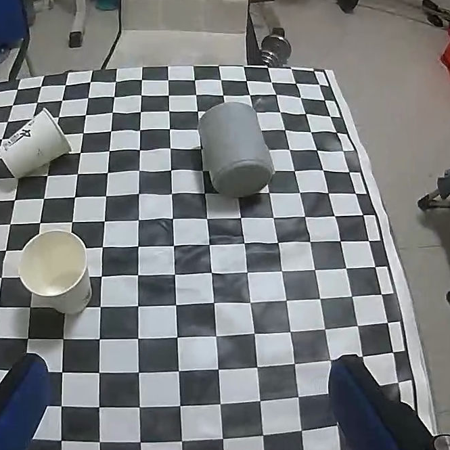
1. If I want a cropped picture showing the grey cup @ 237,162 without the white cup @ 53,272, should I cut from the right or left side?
left
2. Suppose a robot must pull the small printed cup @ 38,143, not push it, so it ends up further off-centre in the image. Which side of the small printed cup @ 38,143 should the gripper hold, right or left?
left
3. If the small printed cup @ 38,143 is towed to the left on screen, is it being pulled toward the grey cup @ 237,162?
no
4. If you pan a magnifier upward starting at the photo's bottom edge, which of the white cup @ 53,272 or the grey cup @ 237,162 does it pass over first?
the white cup
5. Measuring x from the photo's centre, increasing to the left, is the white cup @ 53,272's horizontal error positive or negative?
positive
